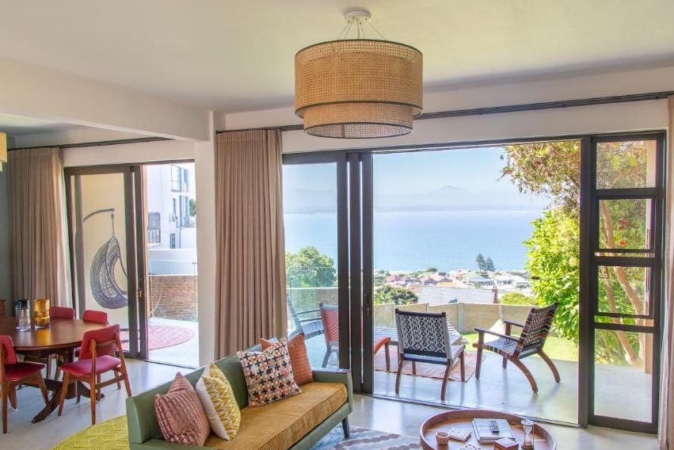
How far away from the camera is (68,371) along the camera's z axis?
4.54 m

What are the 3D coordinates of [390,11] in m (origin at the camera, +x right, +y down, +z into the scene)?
(0.27, -1.08, 2.67)

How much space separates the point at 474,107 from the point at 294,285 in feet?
7.94

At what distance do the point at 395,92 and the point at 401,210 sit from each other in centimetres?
259

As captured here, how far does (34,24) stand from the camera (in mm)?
2872

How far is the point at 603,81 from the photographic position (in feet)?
12.9

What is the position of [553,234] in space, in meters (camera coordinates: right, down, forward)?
(1.96, 0.09, 4.71)

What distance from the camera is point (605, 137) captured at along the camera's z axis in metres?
4.04

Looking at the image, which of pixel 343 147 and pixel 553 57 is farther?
pixel 343 147

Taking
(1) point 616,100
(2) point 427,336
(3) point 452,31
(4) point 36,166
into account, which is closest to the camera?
(3) point 452,31

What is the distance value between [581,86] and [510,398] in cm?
276

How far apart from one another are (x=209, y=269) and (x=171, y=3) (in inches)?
131

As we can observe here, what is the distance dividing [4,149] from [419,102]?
4007 millimetres

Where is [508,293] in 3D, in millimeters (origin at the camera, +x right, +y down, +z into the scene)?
(1646, 659, 4997)

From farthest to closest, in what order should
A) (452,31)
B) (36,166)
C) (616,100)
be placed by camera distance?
1. (36,166)
2. (616,100)
3. (452,31)

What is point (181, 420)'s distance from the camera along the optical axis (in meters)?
2.91

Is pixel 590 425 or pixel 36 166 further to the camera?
pixel 36 166

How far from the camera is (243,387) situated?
3.71 m

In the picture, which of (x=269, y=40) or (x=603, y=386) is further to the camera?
(x=603, y=386)

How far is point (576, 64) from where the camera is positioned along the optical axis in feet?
12.1

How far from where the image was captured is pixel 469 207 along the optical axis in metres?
4.82

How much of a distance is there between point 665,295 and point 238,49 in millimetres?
3487

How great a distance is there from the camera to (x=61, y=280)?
21.1 feet
